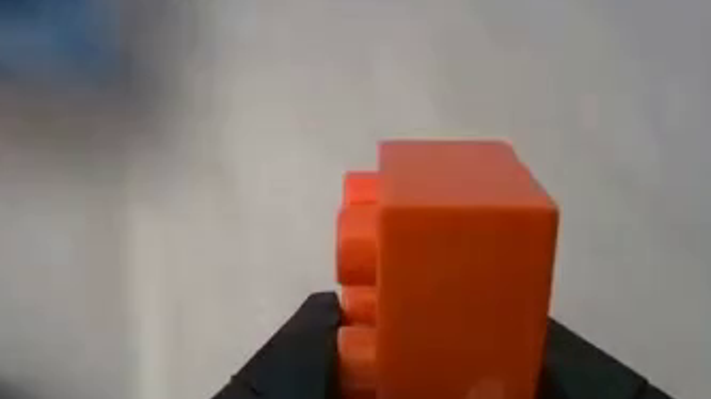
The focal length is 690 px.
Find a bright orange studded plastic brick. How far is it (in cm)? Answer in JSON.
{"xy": [445, 216], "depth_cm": 7.0}
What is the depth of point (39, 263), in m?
0.257
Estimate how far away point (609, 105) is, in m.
0.259
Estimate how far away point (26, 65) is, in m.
0.279
